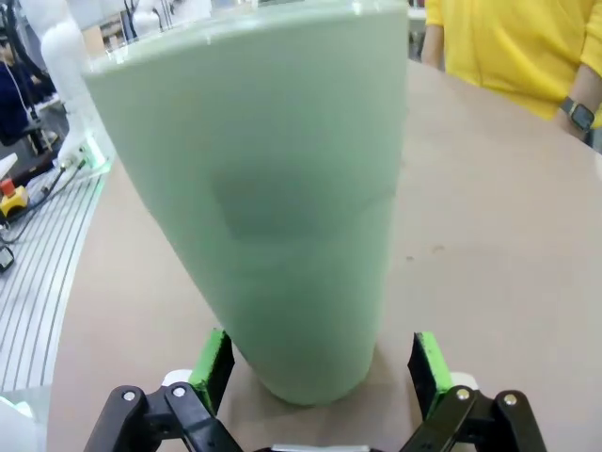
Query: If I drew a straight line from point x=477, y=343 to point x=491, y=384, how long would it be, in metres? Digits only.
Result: 0.024
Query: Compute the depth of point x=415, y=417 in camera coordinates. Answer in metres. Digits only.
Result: 0.133
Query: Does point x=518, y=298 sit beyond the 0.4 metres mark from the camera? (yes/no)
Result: No.
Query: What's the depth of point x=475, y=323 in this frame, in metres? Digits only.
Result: 0.157
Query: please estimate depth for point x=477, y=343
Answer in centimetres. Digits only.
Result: 14.8
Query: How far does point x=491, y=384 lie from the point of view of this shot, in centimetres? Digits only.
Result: 13.0
